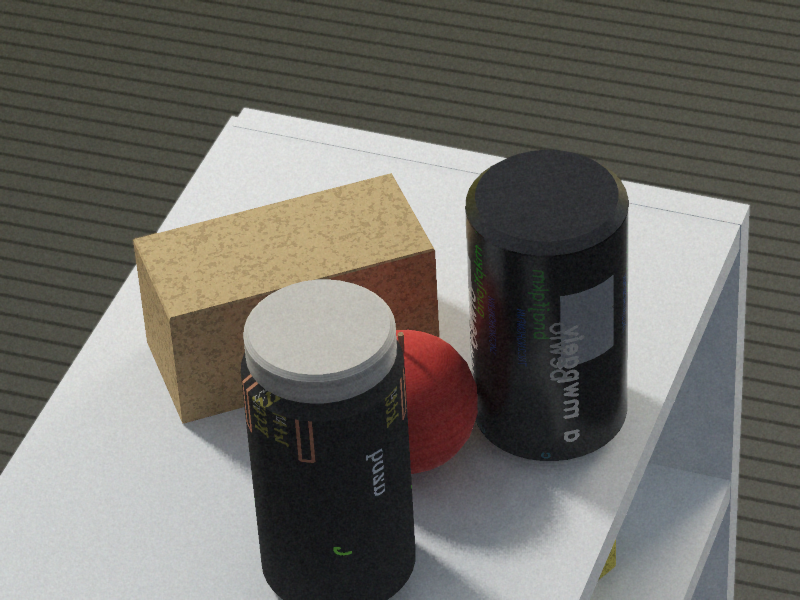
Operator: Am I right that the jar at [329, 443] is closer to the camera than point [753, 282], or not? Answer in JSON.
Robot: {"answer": true}
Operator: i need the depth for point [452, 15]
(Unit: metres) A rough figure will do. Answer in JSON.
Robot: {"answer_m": 3.4}
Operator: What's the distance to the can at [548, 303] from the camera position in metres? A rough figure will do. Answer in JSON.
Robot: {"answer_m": 1.2}
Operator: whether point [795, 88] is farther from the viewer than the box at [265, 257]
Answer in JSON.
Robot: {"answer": true}
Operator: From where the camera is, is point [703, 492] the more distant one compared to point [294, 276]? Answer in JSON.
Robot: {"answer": true}
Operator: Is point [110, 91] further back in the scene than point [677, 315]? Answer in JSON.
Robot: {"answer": true}
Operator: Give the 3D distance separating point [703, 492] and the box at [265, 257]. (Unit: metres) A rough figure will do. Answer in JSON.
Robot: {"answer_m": 0.3}
